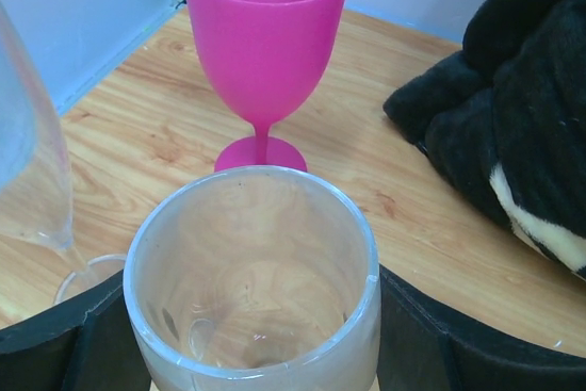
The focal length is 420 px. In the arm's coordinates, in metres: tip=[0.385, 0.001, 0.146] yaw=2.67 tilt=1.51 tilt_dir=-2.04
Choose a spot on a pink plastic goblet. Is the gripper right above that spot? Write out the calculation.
Pink plastic goblet: pixel (264, 15)
Going straight down, the gripper lands at: (267, 274)
Gap right in the image ≈ -0.006 m
Gap up in the image ≈ 0.106 m
Image right, in the arm's axes = (cos(yaw), sin(yaw)) = (cos(2.67), sin(2.67)) = (-0.891, 0.454)
Image up, in the arm's axes = (-sin(yaw), cos(yaw)) = (-0.454, -0.891)
Move = gap right × image right + gap up × image up = -0.006 × (-0.891, 0.454) + 0.106 × (-0.454, -0.891) = (-0.043, -0.097) m
Target = tip + move = (0.385, 0.001) + (-0.043, -0.097) = (0.342, -0.096) m
Length of the move = √((-0.043)² + (-0.097)²) = 0.106 m
Lined up (within 0.02 m)? 0.106 ≥ 0.02, so no
